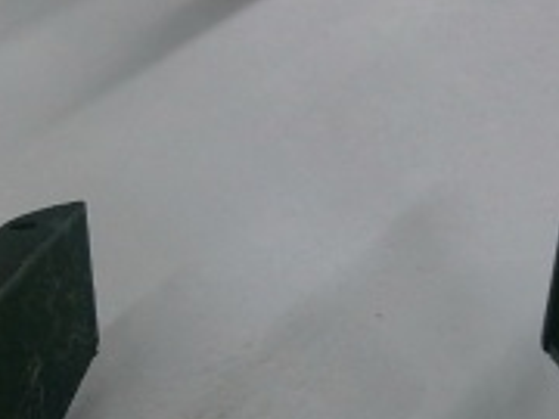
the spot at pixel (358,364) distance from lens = 4.7 in
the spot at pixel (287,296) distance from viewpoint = 4.9 in
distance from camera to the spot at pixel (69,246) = 3.7 in
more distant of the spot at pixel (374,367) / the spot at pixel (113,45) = The spot at pixel (113,45)
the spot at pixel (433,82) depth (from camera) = 6.0 in
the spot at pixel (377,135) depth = 5.7 in
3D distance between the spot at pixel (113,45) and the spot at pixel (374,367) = 3.5 in
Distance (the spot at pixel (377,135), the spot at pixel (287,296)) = 1.7 in
